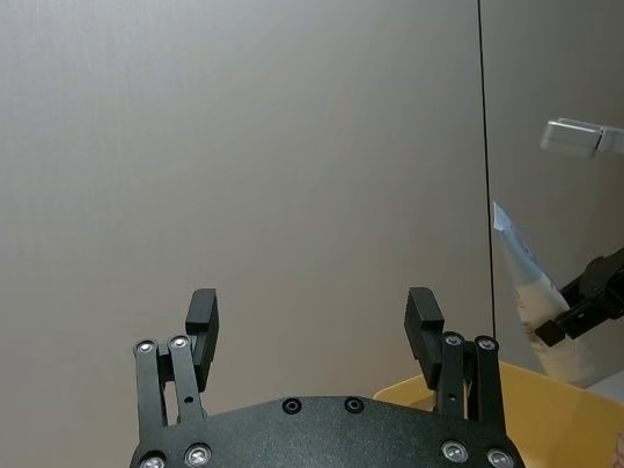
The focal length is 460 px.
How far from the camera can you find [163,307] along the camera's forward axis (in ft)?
1.362

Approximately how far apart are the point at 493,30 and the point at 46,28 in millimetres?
539

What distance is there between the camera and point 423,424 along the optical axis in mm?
123

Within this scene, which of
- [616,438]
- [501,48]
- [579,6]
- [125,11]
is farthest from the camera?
[579,6]

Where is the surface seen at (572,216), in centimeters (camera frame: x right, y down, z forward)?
(40.4, -2.8, 71.5)

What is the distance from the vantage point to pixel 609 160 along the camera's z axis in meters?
0.757

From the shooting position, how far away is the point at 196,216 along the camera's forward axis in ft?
1.398

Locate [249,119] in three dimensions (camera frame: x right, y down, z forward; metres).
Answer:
(-0.062, -0.113, 0.448)

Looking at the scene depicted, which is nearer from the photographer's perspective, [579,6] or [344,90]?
[344,90]

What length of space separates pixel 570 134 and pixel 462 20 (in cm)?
28.5

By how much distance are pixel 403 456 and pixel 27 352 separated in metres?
0.358

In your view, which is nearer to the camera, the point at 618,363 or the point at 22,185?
the point at 22,185

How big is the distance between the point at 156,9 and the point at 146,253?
0.220 m

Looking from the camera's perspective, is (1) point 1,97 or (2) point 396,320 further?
(2) point 396,320

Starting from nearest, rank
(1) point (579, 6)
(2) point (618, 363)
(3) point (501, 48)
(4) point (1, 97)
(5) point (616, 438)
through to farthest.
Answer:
1. (4) point (1, 97)
2. (5) point (616, 438)
3. (3) point (501, 48)
4. (1) point (579, 6)
5. (2) point (618, 363)

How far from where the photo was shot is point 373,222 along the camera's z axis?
0.530 metres

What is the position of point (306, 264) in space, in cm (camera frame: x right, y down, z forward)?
(-0.6, 3.2, 48.8)

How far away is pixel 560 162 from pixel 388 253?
350mm

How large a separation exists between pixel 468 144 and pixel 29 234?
510 millimetres

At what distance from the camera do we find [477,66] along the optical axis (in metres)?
0.603

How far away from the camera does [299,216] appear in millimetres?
481

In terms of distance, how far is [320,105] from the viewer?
487 mm

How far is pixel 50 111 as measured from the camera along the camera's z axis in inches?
14.20
